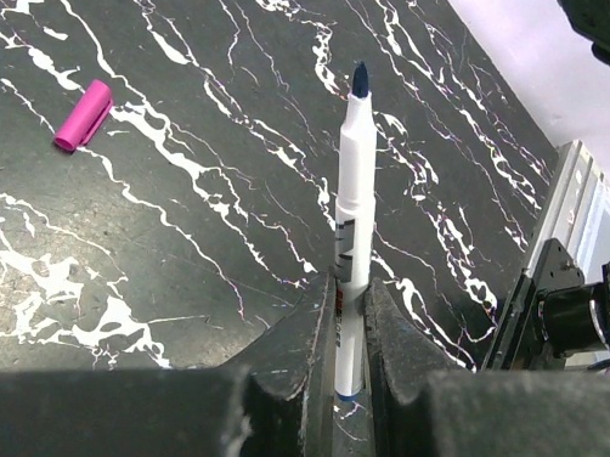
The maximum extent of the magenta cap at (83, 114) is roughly 4.3 centimetres.
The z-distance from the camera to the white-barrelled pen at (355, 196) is 11.6 centimetres.
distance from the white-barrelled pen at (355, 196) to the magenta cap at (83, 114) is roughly 20.4 centimetres
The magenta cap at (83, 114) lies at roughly 25.0 centimetres from the camera.
